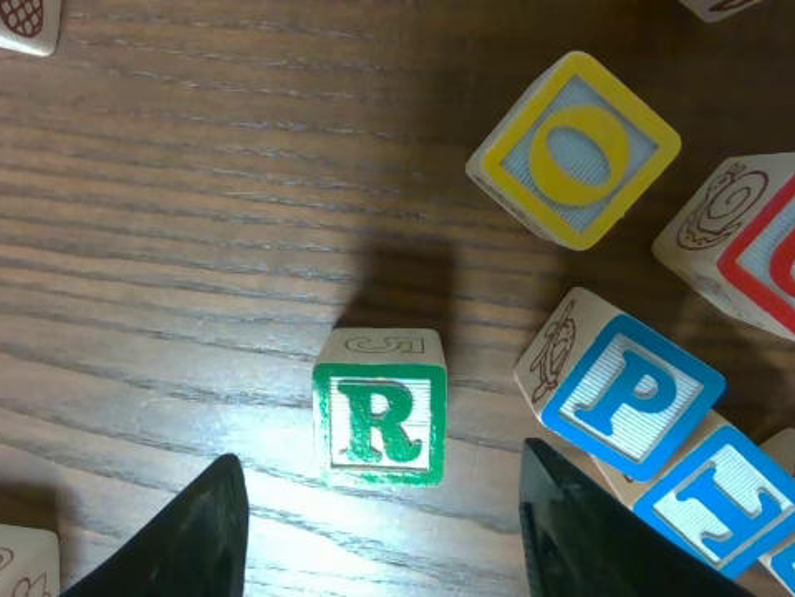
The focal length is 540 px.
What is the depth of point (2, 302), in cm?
15.5
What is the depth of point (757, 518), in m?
0.12
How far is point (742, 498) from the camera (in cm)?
11.9
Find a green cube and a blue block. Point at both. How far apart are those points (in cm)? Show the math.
Green cube: at (381, 365), depth: about 11.9 cm
Blue block: at (640, 392), depth: about 11.7 cm
Difference in the image plane: about 5.7 cm
Depth difference = 11.9 - 11.7 = 0.2 cm
Total distance = sqrt(difference in the image plane^2 + depth difference^2) = sqrt(5.7^2 + 0.2^2) = 5.7 cm
